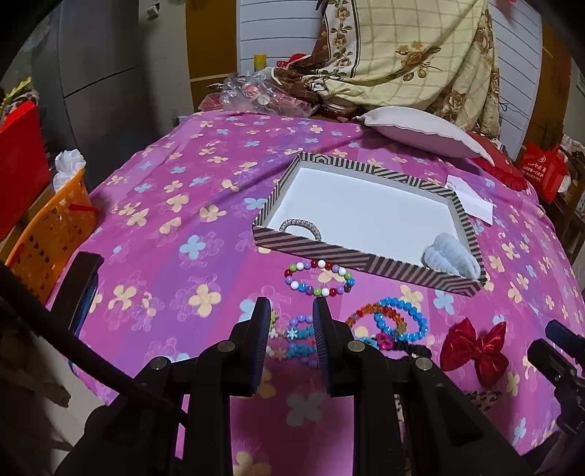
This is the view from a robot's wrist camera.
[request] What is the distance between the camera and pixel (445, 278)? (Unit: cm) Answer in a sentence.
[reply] It's about 23.4 cm away.
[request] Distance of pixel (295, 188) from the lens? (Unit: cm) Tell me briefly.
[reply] Maybe 38.9 cm.
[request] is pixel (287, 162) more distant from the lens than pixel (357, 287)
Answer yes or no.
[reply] Yes.
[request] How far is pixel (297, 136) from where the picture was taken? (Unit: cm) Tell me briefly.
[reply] 57.3 cm, roughly.
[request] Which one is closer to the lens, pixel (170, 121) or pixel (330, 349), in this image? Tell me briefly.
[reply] Pixel (330, 349), I think.
